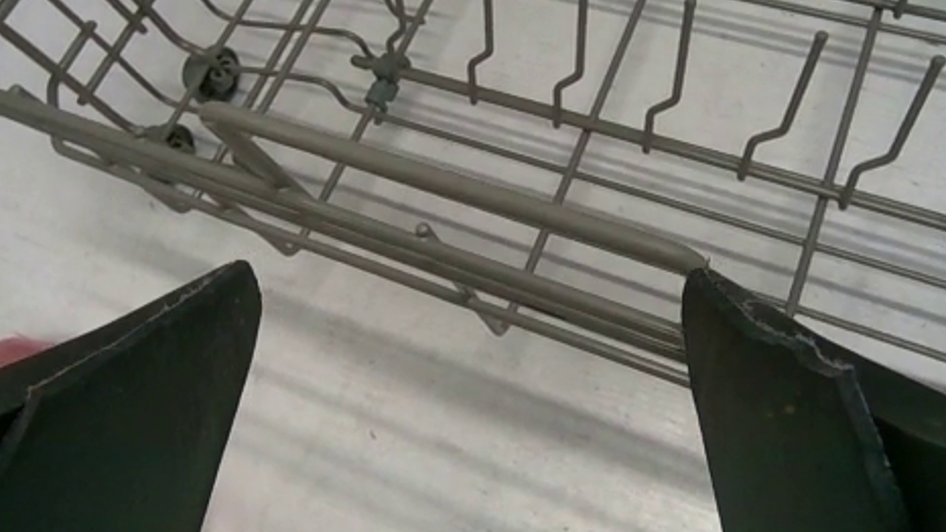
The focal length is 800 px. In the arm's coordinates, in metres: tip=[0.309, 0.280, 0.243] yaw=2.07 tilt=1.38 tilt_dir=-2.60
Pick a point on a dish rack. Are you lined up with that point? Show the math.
Dish rack: pixel (563, 19)
Where the gripper would land if it went straight down: (590, 476)
Offset right in the picture ~ -0.004 m
Offset up in the picture ~ 0.240 m
Picture right, in the arm's axes = (cos(yaw), sin(yaw)) = (cos(2.07), sin(2.07)) = (-0.479, 0.878)
Picture up, in the arm's axes = (-sin(yaw), cos(yaw)) = (-0.878, -0.479)
Move = offset right * picture right + offset up * picture up = -0.004 * (-0.479, 0.878) + 0.240 * (-0.878, -0.479) = (-0.209, -0.118) m
New position = tip + move = (0.309, 0.280) + (-0.209, -0.118) = (0.100, 0.162) m
Length of the move = sqrt((-0.209)**2 + (-0.118)**2) = 0.240 m
Lined up (within 0.02 m)? 0.240 >= 0.02, so no
